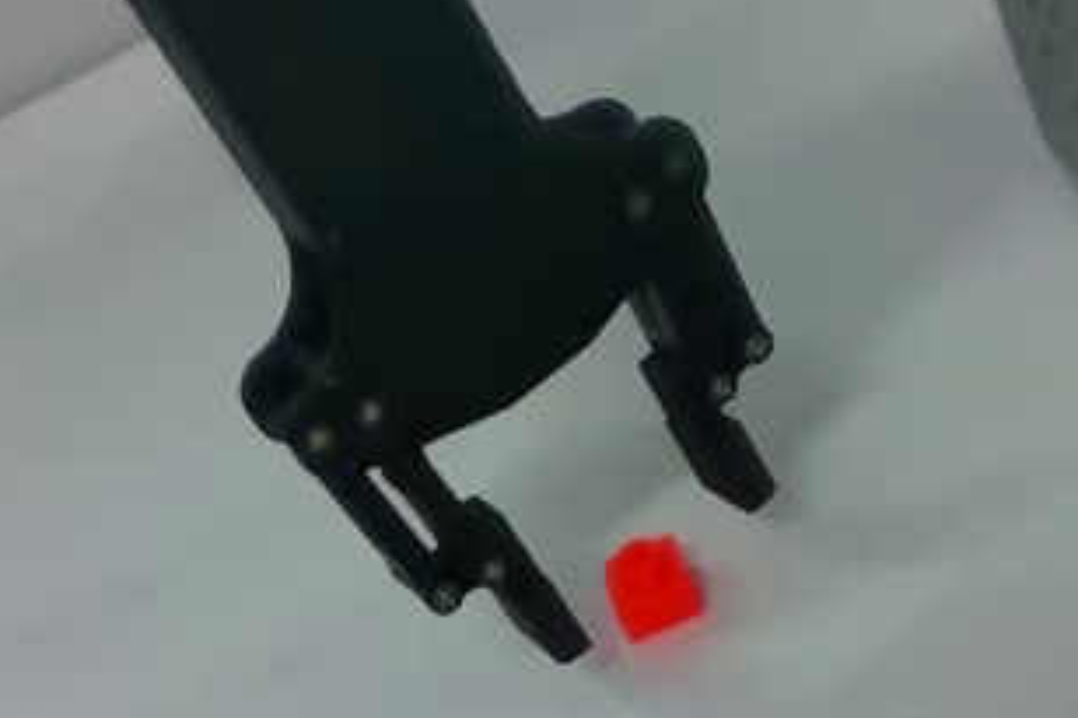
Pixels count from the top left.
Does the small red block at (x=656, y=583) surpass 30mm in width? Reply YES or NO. NO.
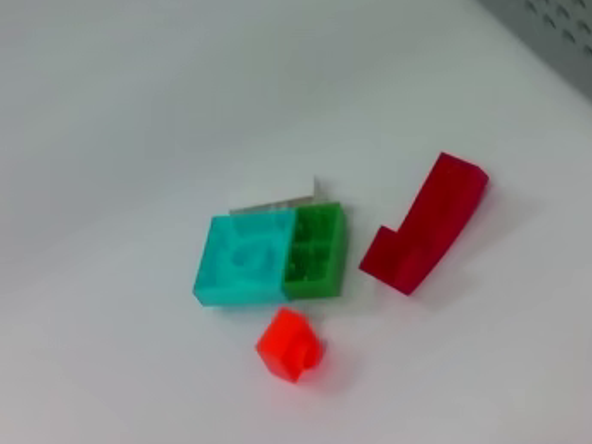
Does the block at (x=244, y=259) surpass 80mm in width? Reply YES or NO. NO.
